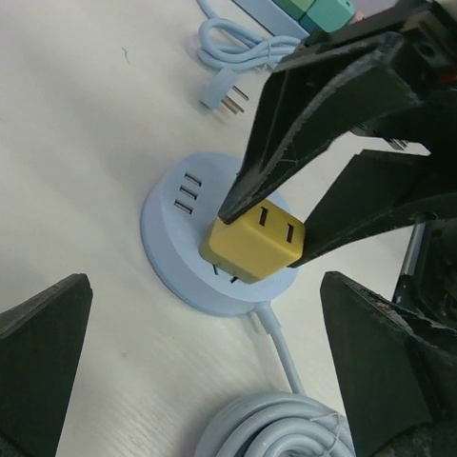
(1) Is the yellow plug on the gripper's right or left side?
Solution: The yellow plug? right.
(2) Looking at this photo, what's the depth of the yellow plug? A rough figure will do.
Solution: 22 centimetres from the camera.
